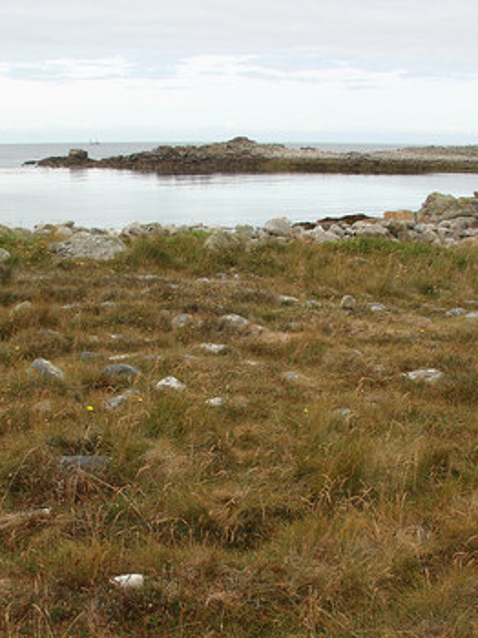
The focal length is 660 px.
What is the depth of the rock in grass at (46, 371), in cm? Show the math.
Edge pixels: (29, 367), (64, 373)
Physical span ~ 32.3 cm
Apparent span = sqrt((64 - 29)**2 + (373 - 367)**2) = 36 px
Distance from the camera = focal length * physical span / apparent span = 660 * 32.3 / 36 = 592.2 cm
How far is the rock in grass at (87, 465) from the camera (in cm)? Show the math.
Edge pixels: (59, 462), (109, 462)
Physical span ~ 33.1 cm
Apparent span = 109 - 59 = 50 px
Distance from the camera = focal length * physical span / apparent span = 660 * 33.1 / 50 = 436.9 cm
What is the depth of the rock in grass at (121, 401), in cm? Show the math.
Edge pixels: (105, 408), (140, 392)
Physical span ~ 31.5 cm
Apparent span = sqrt((140 - 105)**2 + (408 - 392)**2) = 38 px
Distance from the camera = focal length * physical span / apparent span = 660 * 31.5 / 38 = 547.1 cm
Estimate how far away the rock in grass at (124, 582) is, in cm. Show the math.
Edge pixels: (108, 581), (145, 581)
Physical span ~ 18.2 cm
Apparent span = 145 - 108 = 37 px
Distance from the camera = focal length * physical span / apparent span = 660 * 18.2 / 37 = 324.6 cm
